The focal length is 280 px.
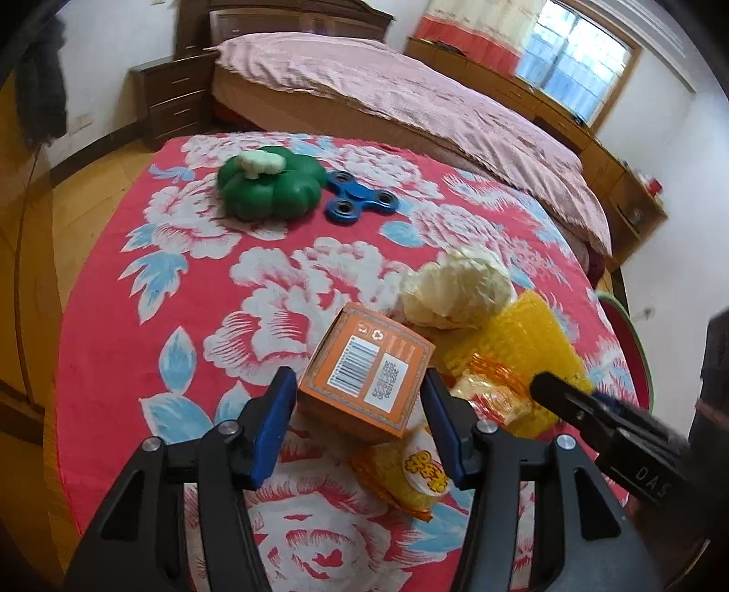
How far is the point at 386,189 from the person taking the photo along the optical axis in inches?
10.59

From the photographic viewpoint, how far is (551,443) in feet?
0.21

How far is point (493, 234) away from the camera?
278 millimetres

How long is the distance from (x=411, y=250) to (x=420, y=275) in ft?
0.22

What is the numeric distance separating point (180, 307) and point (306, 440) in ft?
0.35

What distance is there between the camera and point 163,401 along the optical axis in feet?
0.38

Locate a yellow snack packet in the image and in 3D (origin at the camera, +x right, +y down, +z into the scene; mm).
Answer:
[410, 471], at (23, 78, 110)

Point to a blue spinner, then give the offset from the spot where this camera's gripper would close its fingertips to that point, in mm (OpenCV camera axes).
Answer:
(357, 203), offset (-3, -119, 101)

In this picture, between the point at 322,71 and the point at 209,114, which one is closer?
the point at 322,71

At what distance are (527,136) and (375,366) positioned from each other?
61.08 inches

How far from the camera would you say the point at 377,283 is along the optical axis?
19.6cm

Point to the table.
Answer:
(114, 292)

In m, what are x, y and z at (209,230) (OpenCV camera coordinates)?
(-0.114, -0.053, 0.184)

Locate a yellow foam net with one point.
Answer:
(524, 339)

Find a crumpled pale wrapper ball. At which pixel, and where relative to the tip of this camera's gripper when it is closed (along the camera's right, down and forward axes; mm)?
[458, 292], offset (53, -40, 15)

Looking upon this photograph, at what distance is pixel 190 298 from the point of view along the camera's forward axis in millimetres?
151

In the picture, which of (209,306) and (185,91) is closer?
(209,306)

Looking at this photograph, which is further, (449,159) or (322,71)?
(322,71)

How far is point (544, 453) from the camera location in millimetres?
64

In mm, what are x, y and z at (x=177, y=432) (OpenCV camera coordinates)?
(-94, 67, 109)

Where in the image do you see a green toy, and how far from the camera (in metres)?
(268, 189), 0.187 metres

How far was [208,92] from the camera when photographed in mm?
1029

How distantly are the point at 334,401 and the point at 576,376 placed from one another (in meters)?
0.15
